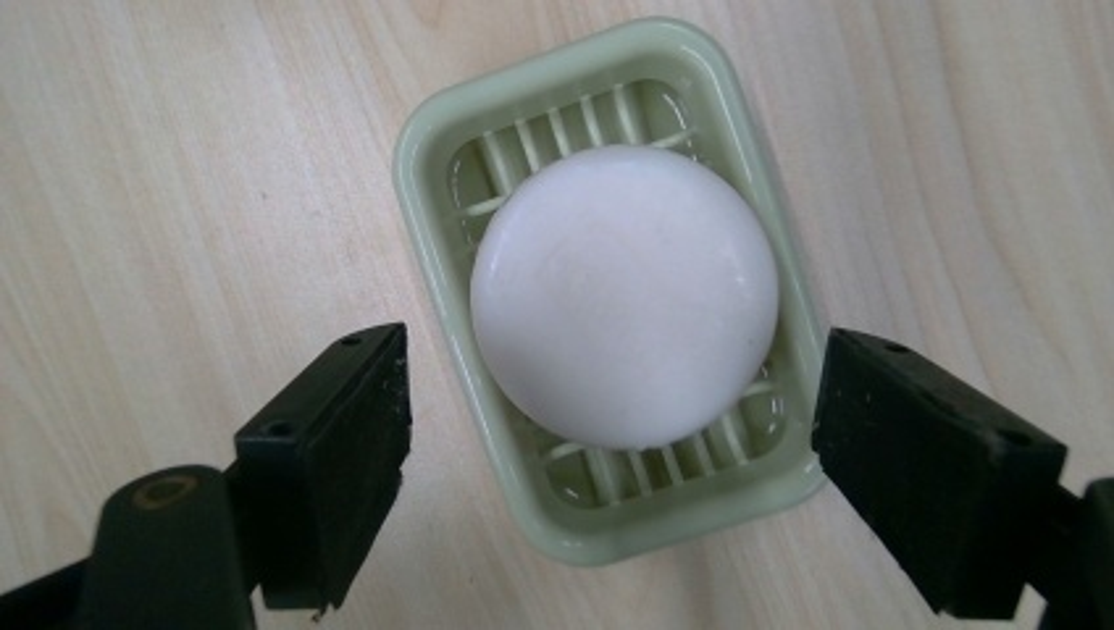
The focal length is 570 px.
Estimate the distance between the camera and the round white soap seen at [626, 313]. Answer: 113 millimeters
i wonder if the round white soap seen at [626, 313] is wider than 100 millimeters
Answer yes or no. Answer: no
